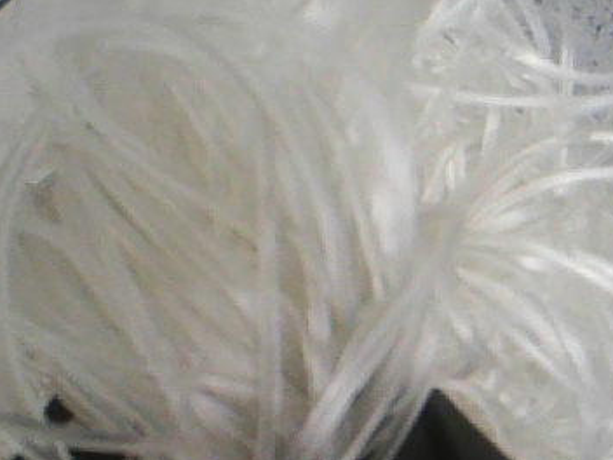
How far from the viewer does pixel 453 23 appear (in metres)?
0.171

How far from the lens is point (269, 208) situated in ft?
0.345

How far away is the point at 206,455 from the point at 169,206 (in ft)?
0.101

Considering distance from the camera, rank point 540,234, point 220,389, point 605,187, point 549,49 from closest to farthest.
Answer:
1. point 220,389
2. point 540,234
3. point 605,187
4. point 549,49

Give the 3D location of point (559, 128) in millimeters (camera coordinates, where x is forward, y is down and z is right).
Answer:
(162, -19, 46)

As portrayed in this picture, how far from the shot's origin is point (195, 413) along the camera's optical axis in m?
0.099

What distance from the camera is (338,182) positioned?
0.352ft

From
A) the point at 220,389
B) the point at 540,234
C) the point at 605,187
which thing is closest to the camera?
the point at 220,389

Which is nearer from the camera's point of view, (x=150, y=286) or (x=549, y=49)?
(x=150, y=286)

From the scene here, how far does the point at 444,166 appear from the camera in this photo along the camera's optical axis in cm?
13.6

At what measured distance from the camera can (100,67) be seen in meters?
0.115

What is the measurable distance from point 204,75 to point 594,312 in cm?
8.5

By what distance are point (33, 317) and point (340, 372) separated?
39mm

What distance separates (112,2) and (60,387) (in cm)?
5.6

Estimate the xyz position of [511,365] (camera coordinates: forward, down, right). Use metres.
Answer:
(0.134, 0.021, 0.031)

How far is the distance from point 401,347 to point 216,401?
2.3cm

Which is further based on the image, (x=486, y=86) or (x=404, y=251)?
(x=486, y=86)

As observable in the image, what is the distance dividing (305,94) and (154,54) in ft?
0.071

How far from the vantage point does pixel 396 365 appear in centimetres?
10.4

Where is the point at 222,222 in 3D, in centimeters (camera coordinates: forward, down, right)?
(10.6, -0.1, -1.1)

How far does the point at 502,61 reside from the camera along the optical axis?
0.188m

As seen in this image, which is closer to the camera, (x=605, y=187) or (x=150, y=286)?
(x=150, y=286)

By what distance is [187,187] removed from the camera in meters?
0.107
